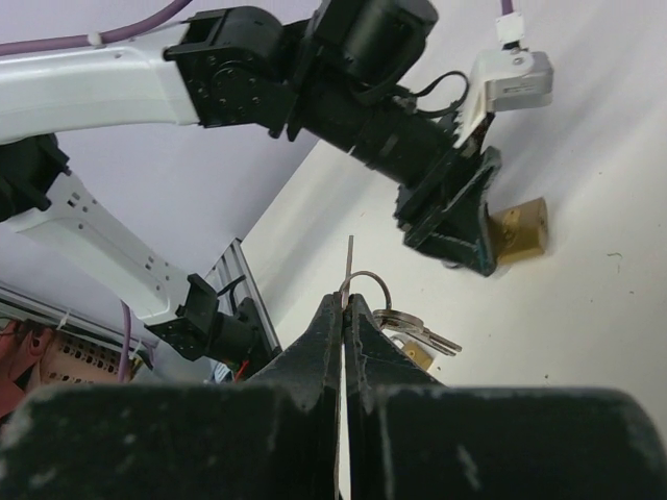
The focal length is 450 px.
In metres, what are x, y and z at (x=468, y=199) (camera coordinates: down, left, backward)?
(-0.038, -0.101, -0.334)

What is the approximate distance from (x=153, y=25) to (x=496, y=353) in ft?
1.19

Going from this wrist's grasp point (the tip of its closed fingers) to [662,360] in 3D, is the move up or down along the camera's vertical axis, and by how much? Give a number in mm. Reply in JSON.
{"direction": "down", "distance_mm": 52}

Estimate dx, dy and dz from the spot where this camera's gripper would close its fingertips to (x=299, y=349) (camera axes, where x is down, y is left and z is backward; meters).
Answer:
(0.004, 0.011, 0.054)

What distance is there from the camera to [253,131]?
83.4cm

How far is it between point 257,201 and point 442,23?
458 millimetres

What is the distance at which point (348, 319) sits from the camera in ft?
0.39

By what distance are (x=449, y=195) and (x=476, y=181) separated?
2.2cm

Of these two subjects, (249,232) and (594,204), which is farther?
(249,232)

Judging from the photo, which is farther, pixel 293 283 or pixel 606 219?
pixel 293 283

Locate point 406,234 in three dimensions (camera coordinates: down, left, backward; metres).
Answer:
(-0.012, -0.060, -0.365)

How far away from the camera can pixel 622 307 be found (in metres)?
0.30

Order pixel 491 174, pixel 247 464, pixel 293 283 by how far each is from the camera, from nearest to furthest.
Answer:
pixel 247 464, pixel 491 174, pixel 293 283

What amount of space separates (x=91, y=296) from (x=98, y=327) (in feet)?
0.22

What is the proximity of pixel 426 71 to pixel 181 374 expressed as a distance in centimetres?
63.7

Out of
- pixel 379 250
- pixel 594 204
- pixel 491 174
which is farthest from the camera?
pixel 379 250

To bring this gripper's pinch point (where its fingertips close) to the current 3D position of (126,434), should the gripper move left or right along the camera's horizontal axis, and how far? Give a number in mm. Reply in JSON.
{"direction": "left", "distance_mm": 18}

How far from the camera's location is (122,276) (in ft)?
1.61

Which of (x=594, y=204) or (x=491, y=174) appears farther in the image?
(x=594, y=204)

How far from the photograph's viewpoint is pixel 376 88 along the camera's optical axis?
303 millimetres

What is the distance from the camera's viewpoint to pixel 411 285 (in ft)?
1.55

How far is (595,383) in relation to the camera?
295 mm

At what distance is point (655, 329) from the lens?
0.28m

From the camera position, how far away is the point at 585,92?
42.4cm

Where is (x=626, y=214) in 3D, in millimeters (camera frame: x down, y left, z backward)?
(-28, -225, -335)

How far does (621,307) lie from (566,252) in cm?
6.6

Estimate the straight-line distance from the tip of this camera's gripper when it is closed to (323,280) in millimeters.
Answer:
453
